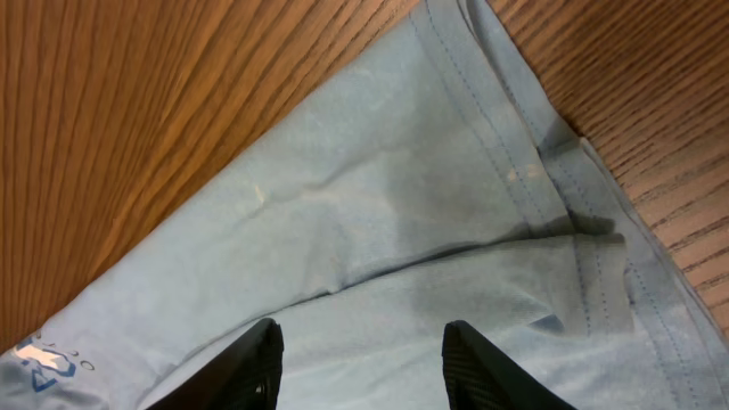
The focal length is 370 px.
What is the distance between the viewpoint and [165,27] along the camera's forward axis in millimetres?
165

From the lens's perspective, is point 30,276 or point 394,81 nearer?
point 394,81

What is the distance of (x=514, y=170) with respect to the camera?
0.466 ft

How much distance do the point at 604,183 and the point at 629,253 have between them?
3.1 centimetres

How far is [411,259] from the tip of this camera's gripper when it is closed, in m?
0.09

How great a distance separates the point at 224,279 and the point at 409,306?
11.6 centimetres

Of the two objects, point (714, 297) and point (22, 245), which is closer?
point (714, 297)

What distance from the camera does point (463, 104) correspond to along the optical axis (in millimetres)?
138

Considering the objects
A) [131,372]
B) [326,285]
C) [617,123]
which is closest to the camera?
[617,123]

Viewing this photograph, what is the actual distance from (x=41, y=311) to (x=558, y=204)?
421mm

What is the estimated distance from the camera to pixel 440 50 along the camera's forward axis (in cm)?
13.3

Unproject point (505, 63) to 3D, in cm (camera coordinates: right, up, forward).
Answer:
(5.0, 4.9, 12.8)

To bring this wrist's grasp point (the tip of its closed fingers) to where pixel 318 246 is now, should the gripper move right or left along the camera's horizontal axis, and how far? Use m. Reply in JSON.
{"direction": "left", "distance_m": 0.022}

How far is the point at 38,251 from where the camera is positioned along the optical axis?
28.6 cm

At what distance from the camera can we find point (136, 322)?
28.4 centimetres

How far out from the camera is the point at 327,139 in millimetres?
161

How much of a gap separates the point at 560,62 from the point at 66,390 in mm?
520

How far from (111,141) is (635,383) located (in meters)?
0.29

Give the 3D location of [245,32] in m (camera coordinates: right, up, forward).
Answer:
(-0.049, 0.072, 0.154)

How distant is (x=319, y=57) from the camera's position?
0.15 metres

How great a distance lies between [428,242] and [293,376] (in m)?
0.15

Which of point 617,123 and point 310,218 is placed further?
point 310,218

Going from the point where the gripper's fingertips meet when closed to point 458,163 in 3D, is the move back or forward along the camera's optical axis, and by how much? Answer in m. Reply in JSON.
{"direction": "forward", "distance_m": 0.054}

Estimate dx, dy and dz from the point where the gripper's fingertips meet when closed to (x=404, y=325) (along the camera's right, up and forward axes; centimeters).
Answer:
(2.3, -2.8, 9.6)

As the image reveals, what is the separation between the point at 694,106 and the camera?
116 millimetres

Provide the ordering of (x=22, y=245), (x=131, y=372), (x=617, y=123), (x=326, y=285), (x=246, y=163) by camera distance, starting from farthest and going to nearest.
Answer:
(x=131, y=372)
(x=22, y=245)
(x=326, y=285)
(x=246, y=163)
(x=617, y=123)

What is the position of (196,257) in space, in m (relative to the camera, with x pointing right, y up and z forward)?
(-0.102, -0.034, 0.227)
